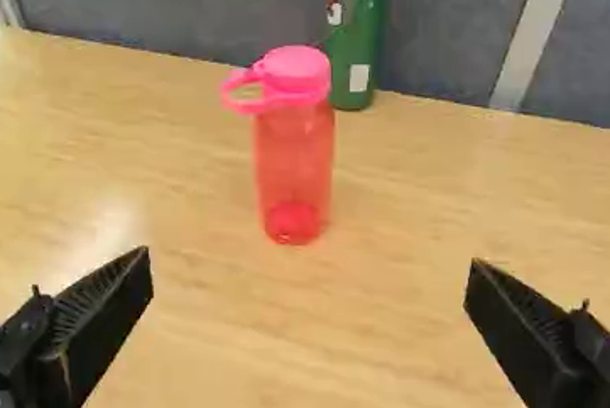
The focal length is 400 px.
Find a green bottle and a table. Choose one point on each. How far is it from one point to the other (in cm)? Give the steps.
Green bottle: at (364, 29), depth ≈ 48.2 cm
Table: at (462, 207), depth ≈ 42.5 cm
Difference across the image ≈ 22.9 cm
Depth difference = 48.2 - 42.5 = 5.7 cm
Distance = sqrt(difference across the image^2 + depth difference^2) = sqrt(22.9^2 + 5.7^2) = 23.6 cm
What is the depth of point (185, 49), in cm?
68.9
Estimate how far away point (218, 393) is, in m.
0.279
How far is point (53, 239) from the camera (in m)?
0.373
